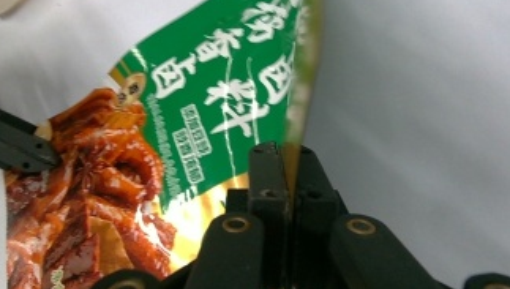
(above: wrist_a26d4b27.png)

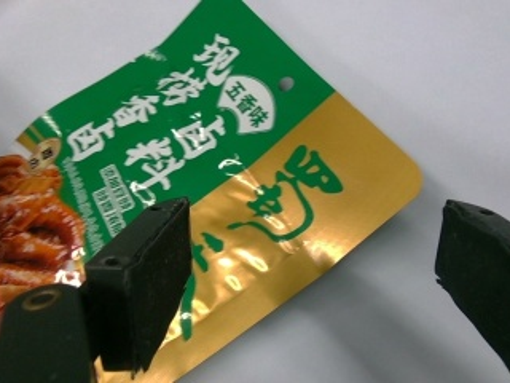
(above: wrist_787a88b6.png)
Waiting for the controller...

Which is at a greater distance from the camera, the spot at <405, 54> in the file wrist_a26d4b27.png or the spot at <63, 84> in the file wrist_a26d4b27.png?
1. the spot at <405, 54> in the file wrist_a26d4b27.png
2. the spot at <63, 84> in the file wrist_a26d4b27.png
2.
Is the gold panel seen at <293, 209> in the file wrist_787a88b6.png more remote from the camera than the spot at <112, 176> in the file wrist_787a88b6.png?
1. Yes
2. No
2.
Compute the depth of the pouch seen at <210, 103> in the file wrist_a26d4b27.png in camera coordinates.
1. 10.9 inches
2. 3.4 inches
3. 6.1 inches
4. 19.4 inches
3.
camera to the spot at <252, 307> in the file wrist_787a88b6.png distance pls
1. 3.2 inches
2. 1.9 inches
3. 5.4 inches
3.
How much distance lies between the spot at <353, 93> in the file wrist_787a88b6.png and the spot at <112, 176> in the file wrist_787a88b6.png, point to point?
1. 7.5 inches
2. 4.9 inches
2.
